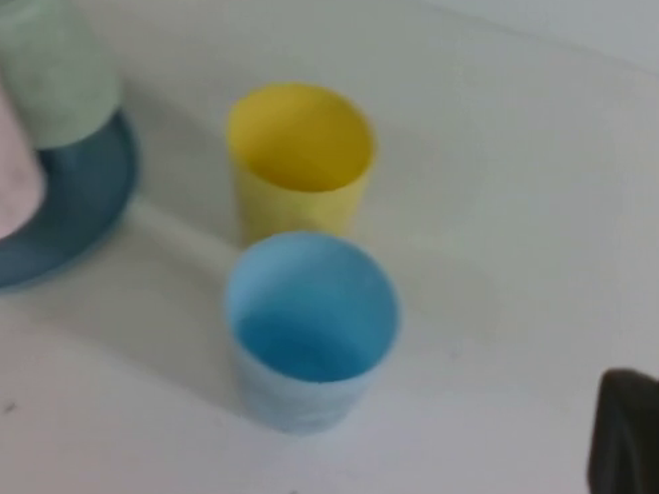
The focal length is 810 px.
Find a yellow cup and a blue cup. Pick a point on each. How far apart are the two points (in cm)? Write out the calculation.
Yellow cup: at (301, 143), depth ≈ 44.8 cm
Blue cup: at (310, 301), depth ≈ 39.6 cm
Difference in the image plane ≈ 8.2 cm
Depth difference = 44.8 - 39.6 = 5.2 cm
Total distance = √(difference in the image plane² + depth difference²) = √(8.2² + 5.2²) = 9.7 cm
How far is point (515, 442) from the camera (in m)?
0.409
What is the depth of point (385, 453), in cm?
39.7
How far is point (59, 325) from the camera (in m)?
0.417
